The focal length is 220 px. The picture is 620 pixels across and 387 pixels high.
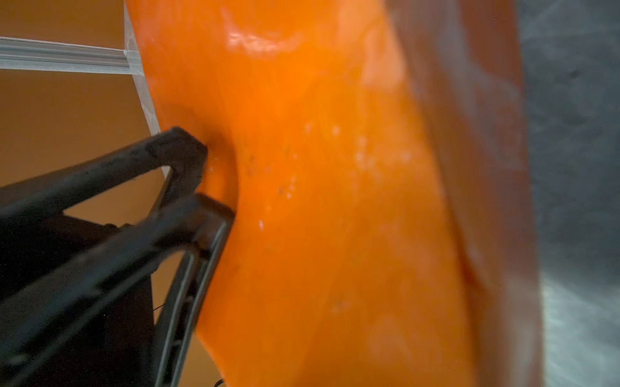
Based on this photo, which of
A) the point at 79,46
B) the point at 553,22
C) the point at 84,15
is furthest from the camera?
the point at 79,46

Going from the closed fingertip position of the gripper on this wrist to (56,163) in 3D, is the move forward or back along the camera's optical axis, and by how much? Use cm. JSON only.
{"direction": "forward", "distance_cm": 39.6}

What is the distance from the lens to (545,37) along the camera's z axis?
0.214 feet

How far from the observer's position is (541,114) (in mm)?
70

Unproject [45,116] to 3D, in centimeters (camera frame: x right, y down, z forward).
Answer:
(-58.8, -14.9, 49.4)

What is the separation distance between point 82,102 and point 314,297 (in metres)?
0.754

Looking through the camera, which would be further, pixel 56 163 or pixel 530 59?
pixel 56 163

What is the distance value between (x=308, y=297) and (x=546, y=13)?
111mm

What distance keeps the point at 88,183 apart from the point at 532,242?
161mm

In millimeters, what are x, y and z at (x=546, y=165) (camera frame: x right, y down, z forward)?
(80, -7, 71)

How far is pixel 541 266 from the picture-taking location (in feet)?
0.258

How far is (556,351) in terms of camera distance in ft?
0.266

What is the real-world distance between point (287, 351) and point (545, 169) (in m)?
0.100

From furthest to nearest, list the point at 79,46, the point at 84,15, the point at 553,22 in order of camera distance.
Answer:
1. the point at 79,46
2. the point at 84,15
3. the point at 553,22

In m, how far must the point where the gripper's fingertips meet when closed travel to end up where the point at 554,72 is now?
0.117

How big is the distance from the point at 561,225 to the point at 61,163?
0.766 metres

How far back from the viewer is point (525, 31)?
2.66 inches

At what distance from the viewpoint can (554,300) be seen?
7.8cm

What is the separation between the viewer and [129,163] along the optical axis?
0.259ft

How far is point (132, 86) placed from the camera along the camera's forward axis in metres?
0.606

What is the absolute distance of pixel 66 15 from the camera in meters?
0.455

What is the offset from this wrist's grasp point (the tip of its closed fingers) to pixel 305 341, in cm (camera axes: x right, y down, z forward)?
(0.2, -0.2, -2.2)

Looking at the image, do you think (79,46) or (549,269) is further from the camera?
(79,46)

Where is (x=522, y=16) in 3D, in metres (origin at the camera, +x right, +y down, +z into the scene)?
(0.068, -0.049, 0.067)

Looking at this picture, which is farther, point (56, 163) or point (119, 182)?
point (56, 163)

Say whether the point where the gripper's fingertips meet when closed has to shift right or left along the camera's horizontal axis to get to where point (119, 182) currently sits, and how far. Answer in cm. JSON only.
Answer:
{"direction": "left", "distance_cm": 6.8}
